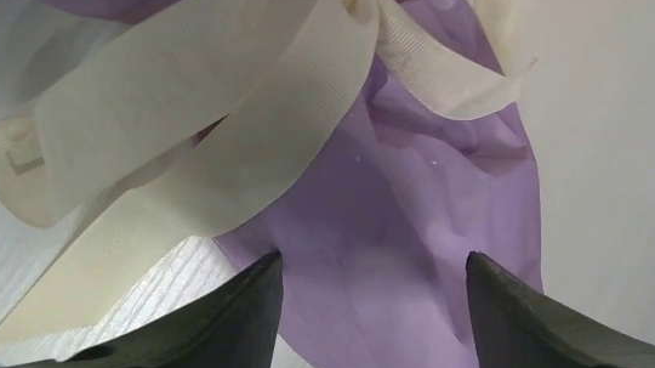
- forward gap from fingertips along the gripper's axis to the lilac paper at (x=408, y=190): 1.6 cm
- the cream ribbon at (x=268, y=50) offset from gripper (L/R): 2.3 cm to the left
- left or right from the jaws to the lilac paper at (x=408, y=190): right
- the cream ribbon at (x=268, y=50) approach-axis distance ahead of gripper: 1.3 cm
